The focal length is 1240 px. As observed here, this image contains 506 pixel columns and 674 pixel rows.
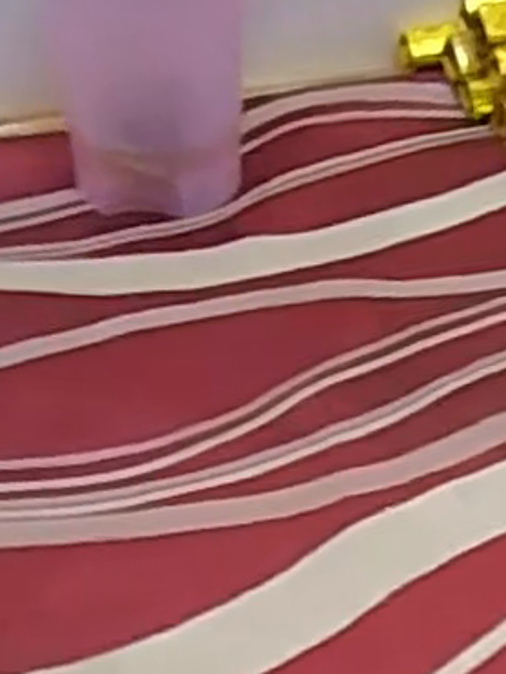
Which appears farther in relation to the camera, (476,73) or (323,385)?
(476,73)

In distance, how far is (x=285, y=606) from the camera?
0.352 metres

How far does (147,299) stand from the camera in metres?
0.467

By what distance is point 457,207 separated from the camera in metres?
0.518

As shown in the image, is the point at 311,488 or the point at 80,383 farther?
the point at 80,383

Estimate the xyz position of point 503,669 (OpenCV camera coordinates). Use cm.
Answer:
(6.7, 8.9, 33.1)

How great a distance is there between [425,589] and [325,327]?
0.425ft

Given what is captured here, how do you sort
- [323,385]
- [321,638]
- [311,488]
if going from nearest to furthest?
[321,638] < [311,488] < [323,385]

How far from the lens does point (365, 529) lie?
0.373 metres

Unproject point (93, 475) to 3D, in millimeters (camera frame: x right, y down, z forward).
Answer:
(-50, 43, 393)

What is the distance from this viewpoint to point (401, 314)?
0.462 metres

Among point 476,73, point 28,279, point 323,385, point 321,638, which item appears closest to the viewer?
point 321,638

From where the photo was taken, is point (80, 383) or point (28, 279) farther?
point (28, 279)

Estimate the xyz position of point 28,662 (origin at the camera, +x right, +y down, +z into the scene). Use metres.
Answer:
(-0.060, 0.086, 0.337)

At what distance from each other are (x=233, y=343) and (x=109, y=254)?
0.079 meters

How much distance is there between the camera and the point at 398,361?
0.437 metres

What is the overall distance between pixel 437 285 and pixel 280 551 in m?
0.148

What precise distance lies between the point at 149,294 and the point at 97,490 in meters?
0.104

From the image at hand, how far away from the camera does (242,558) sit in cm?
36.7

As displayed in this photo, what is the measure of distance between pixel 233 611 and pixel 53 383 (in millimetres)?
122

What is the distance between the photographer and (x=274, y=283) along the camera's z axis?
1.565ft

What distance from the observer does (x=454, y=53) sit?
1.922 feet

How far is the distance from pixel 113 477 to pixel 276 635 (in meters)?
0.080
